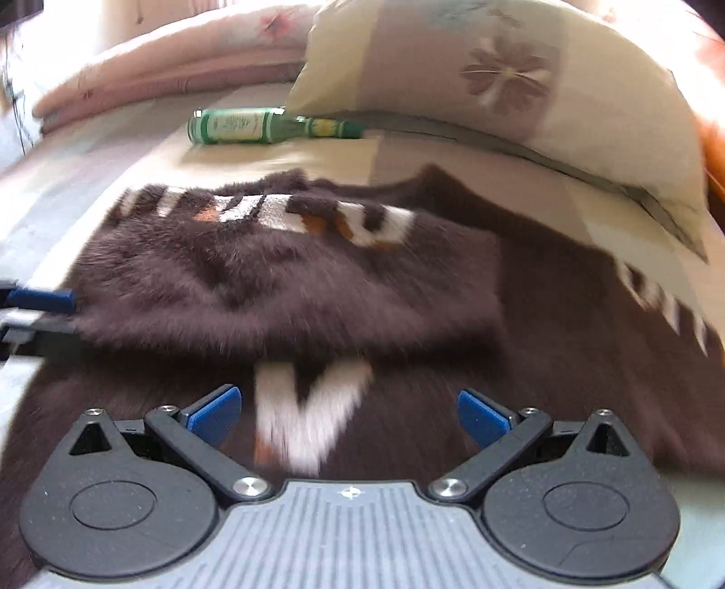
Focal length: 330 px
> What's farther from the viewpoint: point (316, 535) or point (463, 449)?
Point (463, 449)
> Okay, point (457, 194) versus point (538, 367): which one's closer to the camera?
Point (538, 367)
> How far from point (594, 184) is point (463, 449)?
0.411 m
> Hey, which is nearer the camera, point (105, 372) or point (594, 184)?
Point (105, 372)
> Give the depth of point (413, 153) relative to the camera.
0.356 m
